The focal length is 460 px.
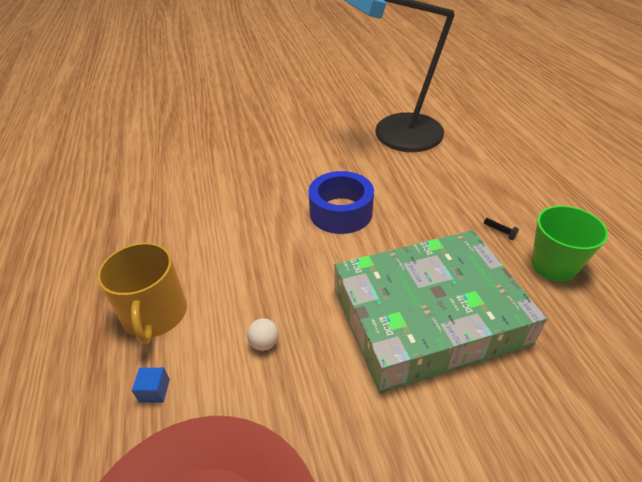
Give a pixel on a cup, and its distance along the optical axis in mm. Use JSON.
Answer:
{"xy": [567, 231], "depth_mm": 671}

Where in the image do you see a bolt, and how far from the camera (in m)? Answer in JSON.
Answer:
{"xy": [502, 228], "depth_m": 0.722}

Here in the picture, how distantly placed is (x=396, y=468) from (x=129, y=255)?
1.385ft

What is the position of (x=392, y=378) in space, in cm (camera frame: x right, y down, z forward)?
(8.1, 15.7, 52.4)

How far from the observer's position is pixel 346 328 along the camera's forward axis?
60.8 cm

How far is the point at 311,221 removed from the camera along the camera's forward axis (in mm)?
766

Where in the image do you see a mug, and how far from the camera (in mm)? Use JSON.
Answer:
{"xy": [148, 302], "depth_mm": 564}

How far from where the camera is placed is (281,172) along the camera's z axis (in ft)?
2.856

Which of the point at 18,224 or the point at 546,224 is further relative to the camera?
the point at 18,224

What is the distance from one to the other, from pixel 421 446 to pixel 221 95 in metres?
0.912

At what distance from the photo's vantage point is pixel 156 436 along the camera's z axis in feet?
1.617

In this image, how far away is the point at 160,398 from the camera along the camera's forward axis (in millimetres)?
531

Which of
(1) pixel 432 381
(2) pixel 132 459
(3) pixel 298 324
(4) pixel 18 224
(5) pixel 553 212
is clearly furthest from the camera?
(4) pixel 18 224

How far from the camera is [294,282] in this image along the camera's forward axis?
0.669 meters

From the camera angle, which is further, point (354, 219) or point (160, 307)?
point (354, 219)

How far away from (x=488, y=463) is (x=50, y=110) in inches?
45.05

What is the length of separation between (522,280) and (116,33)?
4.617ft

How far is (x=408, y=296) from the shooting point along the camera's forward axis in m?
0.573

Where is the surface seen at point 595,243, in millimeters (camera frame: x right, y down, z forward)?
(378, 4, 632)

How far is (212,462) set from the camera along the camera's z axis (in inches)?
19.01
